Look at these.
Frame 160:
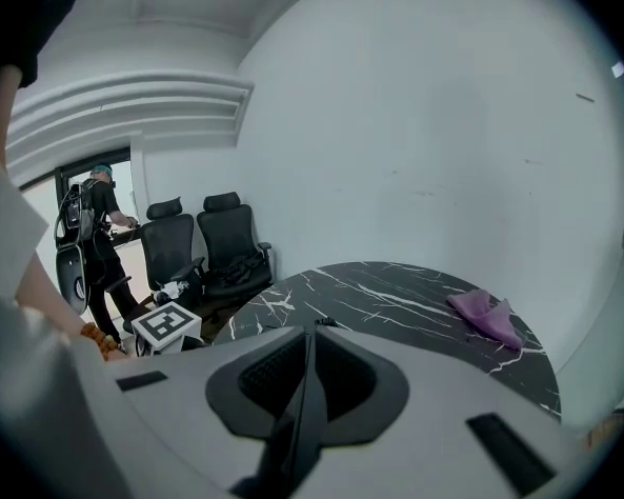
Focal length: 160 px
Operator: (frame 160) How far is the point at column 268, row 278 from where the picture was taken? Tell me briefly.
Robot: Close to 120.3 centimetres.
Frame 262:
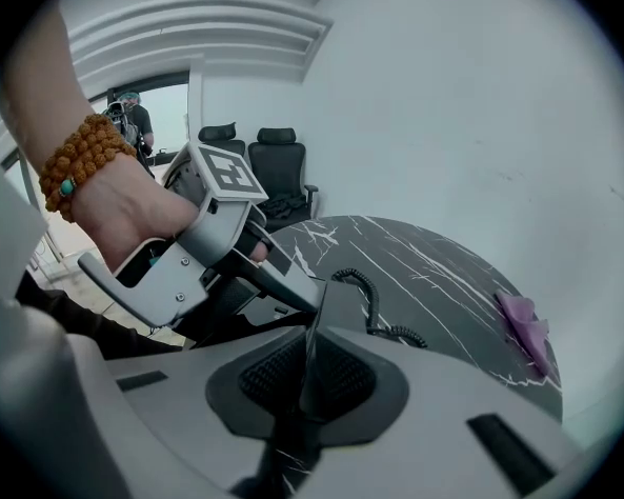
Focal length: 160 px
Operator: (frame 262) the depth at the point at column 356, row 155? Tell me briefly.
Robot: Around 84.6 centimetres.
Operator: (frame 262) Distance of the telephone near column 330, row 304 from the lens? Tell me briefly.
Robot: Close to 16.1 centimetres.
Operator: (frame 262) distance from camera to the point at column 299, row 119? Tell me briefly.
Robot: Roughly 129.9 centimetres from the viewpoint.
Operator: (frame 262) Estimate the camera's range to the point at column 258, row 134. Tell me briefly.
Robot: Depth: 119.3 centimetres.
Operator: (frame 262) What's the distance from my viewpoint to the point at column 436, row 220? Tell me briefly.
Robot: 53.9 centimetres, roughly.
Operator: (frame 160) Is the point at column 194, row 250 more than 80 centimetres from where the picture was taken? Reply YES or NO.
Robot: YES
